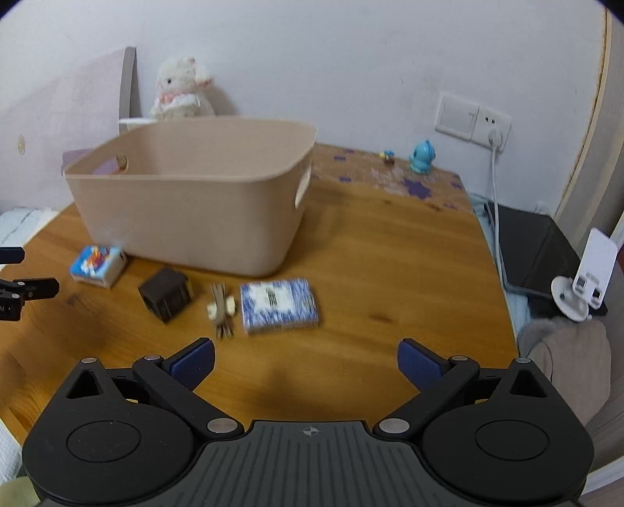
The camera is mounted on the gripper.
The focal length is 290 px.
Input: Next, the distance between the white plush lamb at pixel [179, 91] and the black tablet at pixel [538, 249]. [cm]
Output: approximately 82.0 centimetres
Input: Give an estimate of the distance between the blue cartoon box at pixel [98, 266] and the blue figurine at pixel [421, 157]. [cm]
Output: approximately 57.7 centimetres
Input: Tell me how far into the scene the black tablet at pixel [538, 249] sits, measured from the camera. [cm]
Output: approximately 45.2 centimetres
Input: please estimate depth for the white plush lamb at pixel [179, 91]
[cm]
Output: approximately 49.7 centimetres
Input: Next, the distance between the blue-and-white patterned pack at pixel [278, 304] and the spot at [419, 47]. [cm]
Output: approximately 57.5 centimetres
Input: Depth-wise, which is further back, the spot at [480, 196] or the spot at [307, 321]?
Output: the spot at [480, 196]
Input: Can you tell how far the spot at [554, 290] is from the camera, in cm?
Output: approximately 36.9 centimetres
